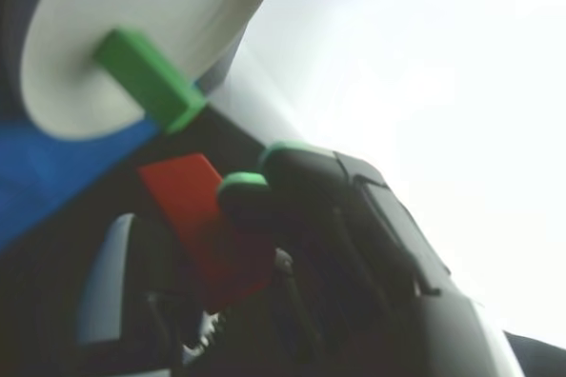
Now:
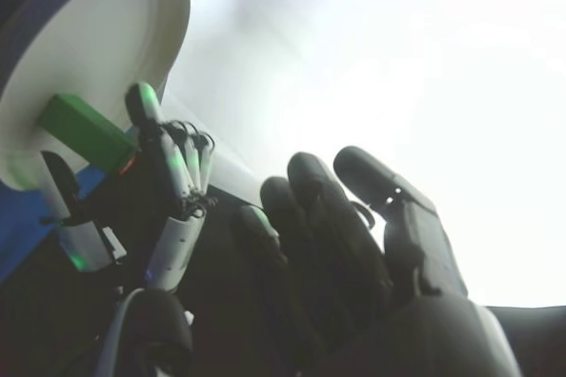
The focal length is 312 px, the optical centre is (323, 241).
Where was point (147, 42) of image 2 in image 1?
out of view
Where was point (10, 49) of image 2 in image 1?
out of view
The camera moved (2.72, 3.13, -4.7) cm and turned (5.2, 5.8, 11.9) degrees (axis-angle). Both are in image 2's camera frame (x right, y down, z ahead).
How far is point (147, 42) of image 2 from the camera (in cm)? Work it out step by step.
In image 1: out of view, so can't triangulate
Estimated depth ≈ 28.6 cm
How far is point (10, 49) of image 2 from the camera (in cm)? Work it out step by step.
In image 1: out of view, so can't triangulate
Estimated depth ≈ 13.7 cm
